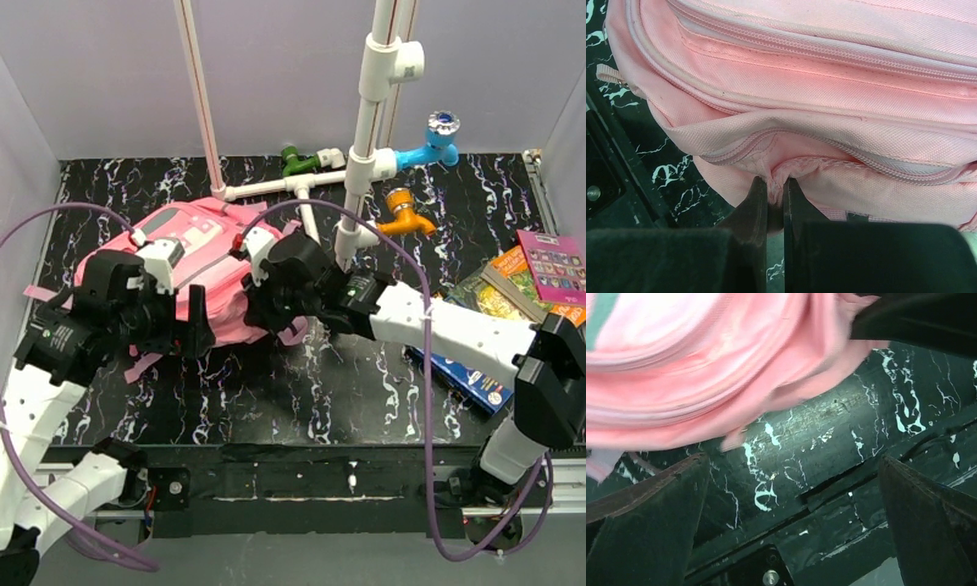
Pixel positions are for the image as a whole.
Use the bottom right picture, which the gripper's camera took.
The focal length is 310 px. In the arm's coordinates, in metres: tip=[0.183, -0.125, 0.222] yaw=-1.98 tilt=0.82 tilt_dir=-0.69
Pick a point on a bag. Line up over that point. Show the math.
Bag: pixel (665, 356)
Where the gripper would land: (741, 422)
Error right in the picture ≈ -0.057 m
Error up in the picture ≈ 0.049 m
Picture right, in the arm's axes = (cos(yaw), sin(yaw)) = (cos(-1.98), sin(-1.98)) = (-0.398, -0.917)
Picture up, in the arm's axes = (-sin(yaw), cos(yaw)) = (0.917, -0.398)
Move = error right × picture right + error up × picture up = -0.057 × (-0.398, -0.917) + 0.049 × (0.917, -0.398) = (0.068, 0.033) m
Target = tip + move = (0.183, -0.125) + (0.068, 0.033) = (0.251, -0.092) m
Distance to move = √(0.068² + 0.033²) = 0.076 m
Lined up before the move (within 0.02 m)? 0.076 ≥ 0.02, so no
